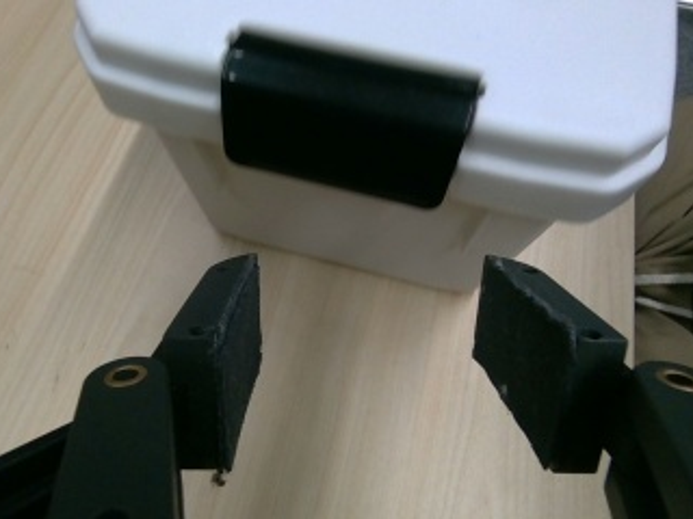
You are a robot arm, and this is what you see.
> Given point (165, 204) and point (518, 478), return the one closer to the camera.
Point (518, 478)
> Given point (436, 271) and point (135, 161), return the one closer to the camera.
Point (436, 271)
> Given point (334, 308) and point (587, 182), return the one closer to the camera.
Point (587, 182)
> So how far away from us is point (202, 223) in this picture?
268 millimeters
